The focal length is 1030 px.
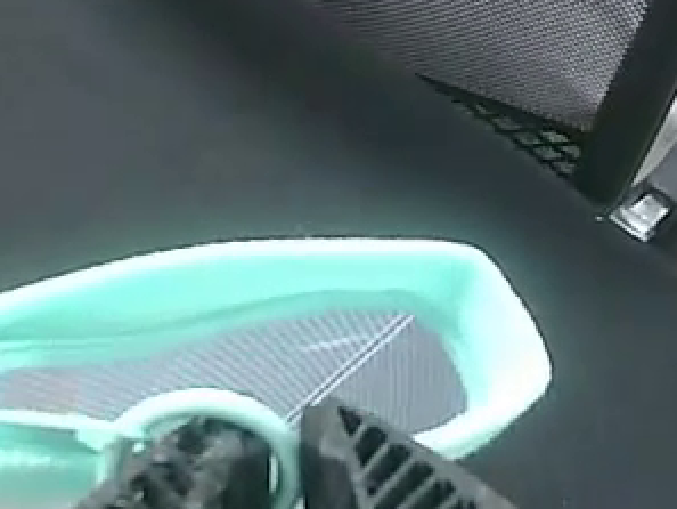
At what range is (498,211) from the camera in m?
0.522

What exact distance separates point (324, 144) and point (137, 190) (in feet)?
0.340

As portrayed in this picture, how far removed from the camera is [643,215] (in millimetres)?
846

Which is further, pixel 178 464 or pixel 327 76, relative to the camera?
pixel 327 76

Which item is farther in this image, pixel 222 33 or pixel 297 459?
pixel 222 33

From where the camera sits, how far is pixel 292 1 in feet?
2.002

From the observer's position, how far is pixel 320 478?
0.122 meters

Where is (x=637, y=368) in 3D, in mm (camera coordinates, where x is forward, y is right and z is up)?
(468, 136, -52)

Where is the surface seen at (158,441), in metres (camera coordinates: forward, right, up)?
(0.129, -0.022, -0.023)

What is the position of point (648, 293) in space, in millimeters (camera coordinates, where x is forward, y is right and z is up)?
(505, 152, -19)

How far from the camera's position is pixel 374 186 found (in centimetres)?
51.3

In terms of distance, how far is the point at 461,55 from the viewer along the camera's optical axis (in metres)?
0.728

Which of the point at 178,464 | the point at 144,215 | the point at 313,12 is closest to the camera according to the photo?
the point at 178,464

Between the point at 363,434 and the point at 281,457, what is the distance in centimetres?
1.6

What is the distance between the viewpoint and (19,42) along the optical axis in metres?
0.524

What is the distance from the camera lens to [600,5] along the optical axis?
0.639 meters

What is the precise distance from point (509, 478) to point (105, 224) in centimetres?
20.1

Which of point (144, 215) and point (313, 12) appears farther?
point (313, 12)

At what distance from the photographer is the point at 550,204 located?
53.6 centimetres

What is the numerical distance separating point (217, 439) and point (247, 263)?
0.031m

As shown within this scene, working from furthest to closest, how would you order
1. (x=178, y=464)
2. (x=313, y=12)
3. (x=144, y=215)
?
(x=313, y=12) > (x=144, y=215) > (x=178, y=464)

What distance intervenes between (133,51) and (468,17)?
0.847 feet
